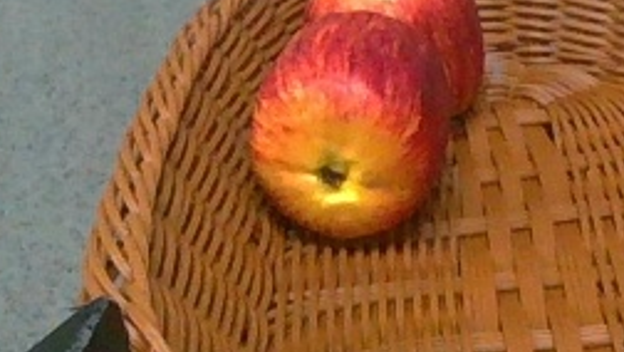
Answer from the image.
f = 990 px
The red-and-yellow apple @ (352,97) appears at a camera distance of 12.1 inches.
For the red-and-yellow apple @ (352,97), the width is 2.5 inches.
